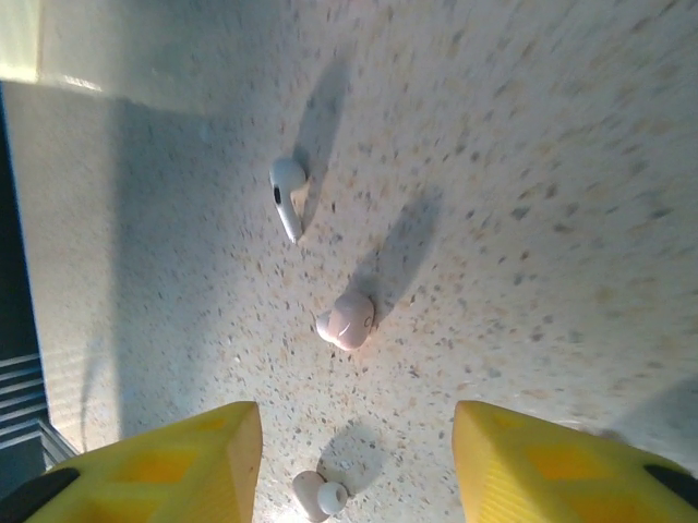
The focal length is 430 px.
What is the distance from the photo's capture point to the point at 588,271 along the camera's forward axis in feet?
0.354

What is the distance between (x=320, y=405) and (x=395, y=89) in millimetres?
130

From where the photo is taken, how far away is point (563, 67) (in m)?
0.106

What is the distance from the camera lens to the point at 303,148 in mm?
173

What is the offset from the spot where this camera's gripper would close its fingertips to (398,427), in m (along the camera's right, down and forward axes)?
(0.016, 0.025, 0.063)

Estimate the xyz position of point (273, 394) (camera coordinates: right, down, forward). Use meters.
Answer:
(-0.038, 0.063, 0.208)

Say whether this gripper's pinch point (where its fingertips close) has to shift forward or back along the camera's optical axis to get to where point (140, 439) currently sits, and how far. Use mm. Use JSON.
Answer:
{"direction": "back", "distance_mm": 20}

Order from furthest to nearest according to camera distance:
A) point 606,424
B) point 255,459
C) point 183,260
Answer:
point 183,260 > point 606,424 > point 255,459

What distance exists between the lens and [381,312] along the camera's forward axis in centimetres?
15.6

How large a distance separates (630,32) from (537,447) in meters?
0.093

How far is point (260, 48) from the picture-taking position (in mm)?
184

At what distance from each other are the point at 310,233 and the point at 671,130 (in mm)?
121

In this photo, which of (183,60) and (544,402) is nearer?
(544,402)

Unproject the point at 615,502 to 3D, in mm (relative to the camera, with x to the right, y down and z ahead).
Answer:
(36, 32, 57)

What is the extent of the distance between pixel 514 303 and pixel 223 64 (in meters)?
0.172

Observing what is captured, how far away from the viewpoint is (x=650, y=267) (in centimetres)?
9.9

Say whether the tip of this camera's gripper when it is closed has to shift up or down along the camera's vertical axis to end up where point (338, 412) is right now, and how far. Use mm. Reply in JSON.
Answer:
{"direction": "down", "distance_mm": 26}

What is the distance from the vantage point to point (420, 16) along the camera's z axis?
0.131m

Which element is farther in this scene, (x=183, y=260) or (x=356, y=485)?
(x=183, y=260)

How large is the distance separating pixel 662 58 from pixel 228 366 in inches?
8.61

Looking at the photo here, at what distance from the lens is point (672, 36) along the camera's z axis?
0.092 meters

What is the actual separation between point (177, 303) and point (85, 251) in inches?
6.77

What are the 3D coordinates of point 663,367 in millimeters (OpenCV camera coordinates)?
(74, 24, 100)

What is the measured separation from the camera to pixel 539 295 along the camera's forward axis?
11.7cm

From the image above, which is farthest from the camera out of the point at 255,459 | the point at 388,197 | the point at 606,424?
the point at 388,197

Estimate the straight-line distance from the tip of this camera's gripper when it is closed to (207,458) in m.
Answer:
0.036

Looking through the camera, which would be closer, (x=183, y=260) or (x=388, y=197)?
(x=388, y=197)
